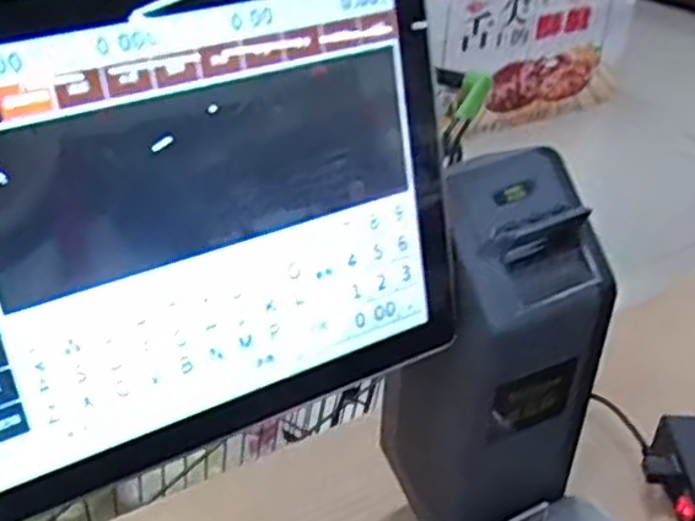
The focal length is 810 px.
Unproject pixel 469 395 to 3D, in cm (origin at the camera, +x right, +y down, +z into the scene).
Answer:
(9.5, 10.5, 63.5)

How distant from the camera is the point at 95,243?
35.27 inches

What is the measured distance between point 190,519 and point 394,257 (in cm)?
44.7

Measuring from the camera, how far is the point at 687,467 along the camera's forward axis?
2.637 feet

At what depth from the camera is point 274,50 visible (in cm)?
47.0

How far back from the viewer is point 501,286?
0.589 meters

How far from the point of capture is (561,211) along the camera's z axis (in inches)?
23.77

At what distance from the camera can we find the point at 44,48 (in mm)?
396

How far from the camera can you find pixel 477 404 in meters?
0.638

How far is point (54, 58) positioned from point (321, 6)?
16.1cm

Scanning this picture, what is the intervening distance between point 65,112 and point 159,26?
0.067 metres

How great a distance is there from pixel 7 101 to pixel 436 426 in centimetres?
42.5

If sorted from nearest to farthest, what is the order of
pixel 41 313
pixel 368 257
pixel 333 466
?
pixel 41 313
pixel 368 257
pixel 333 466

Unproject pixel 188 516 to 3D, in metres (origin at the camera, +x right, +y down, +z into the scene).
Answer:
(-0.169, 0.273, 0.840)

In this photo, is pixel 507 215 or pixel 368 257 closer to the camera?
pixel 368 257

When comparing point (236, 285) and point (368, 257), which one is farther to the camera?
point (368, 257)

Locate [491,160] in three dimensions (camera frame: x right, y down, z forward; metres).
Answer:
(0.103, -0.071, 0.592)

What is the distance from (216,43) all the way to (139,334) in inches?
6.71

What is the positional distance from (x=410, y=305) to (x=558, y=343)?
5.09 inches

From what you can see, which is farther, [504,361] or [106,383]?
[504,361]

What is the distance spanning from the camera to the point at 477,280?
584 mm

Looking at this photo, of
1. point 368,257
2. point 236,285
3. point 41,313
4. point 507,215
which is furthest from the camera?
point 507,215

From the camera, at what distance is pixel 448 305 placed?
1.898 feet
